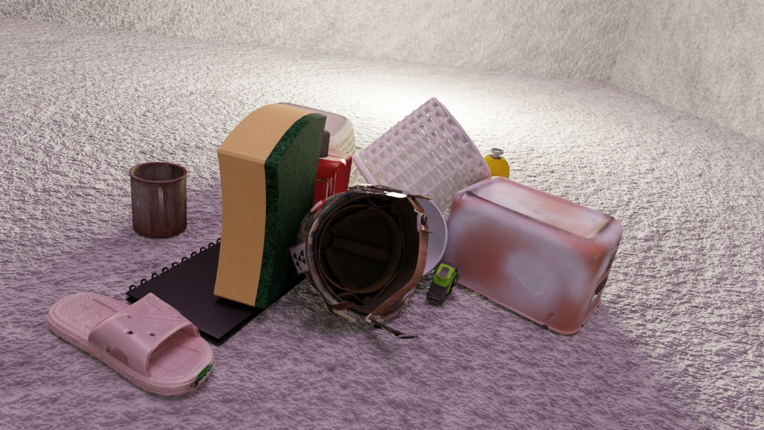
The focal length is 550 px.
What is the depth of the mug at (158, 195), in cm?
91.2
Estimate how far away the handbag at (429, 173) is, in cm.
124.3
